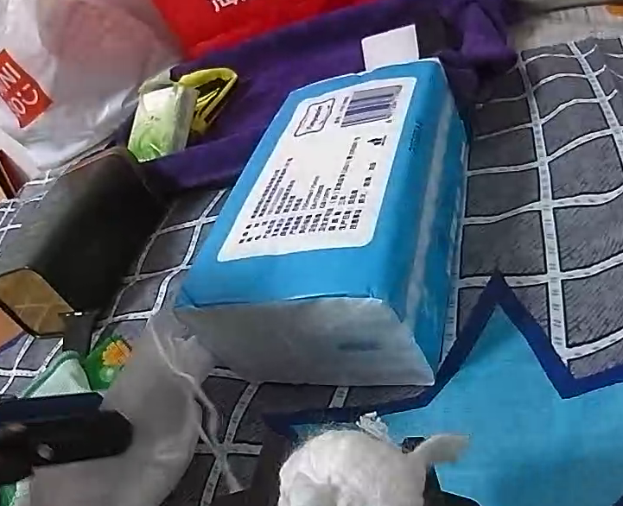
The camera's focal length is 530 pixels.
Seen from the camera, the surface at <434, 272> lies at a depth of 19.7 cm.
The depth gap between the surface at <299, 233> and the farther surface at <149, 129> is 21.9 cm.
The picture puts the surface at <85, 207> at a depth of 32.0 cm.
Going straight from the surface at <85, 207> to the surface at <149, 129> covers 11.3 cm.
